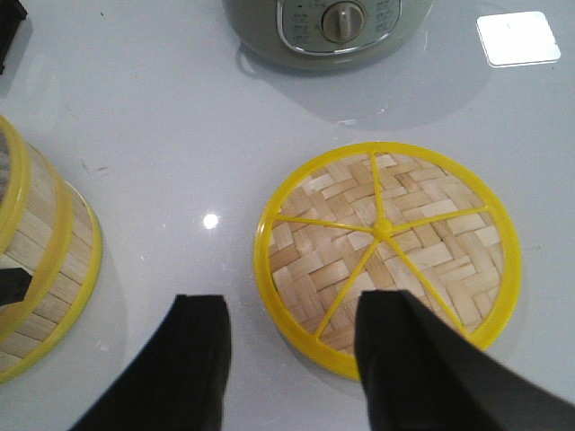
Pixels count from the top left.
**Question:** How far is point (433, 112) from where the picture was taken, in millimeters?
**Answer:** Approx. 470 millimeters.

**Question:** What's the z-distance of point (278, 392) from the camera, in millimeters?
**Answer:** Approx. 351 millimeters.

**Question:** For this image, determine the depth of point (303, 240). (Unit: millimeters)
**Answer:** Approx. 380 millimeters.

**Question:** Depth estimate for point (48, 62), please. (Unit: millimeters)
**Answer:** Approx. 576 millimeters.

